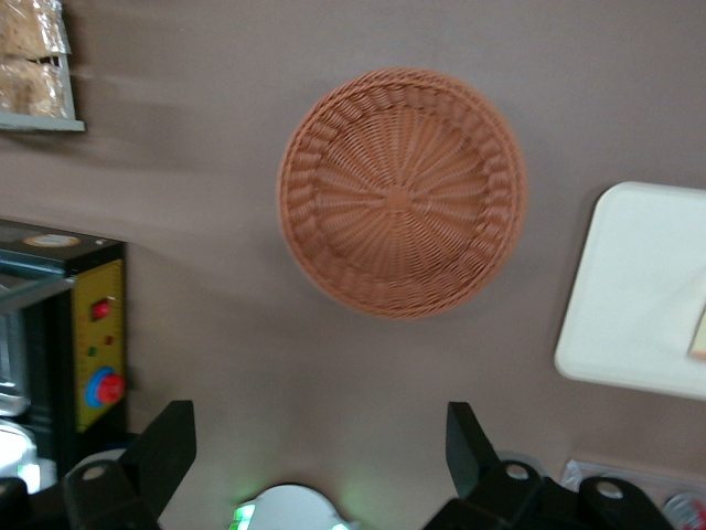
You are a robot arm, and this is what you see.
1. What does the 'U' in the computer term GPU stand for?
Unit
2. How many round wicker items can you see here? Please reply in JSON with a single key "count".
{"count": 1}
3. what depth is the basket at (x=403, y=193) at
21.3 in
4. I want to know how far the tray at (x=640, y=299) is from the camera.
21.8 in
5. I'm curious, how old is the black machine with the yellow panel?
The photo doesn't show how old the machine is.
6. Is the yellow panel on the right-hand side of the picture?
No, it's on the left.
